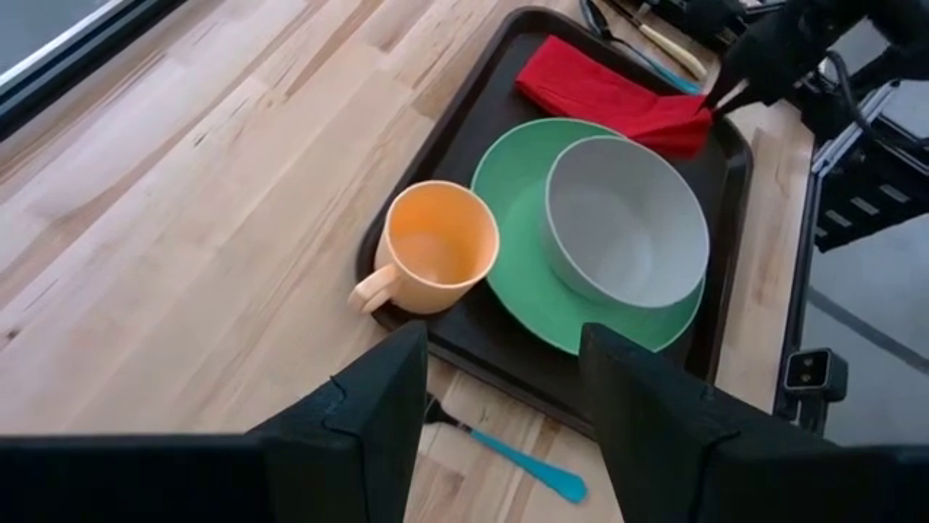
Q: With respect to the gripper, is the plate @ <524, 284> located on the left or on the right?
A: Right
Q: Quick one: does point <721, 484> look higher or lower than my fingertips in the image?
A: Lower
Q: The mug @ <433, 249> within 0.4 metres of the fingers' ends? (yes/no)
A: Yes
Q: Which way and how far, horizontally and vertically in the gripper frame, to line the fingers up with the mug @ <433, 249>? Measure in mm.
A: Left by 42 millimetres, down by 75 millimetres
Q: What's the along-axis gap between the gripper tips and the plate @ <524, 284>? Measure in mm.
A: 318 millimetres
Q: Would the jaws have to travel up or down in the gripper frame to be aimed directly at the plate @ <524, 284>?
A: Down
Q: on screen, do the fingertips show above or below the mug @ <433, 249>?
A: Below
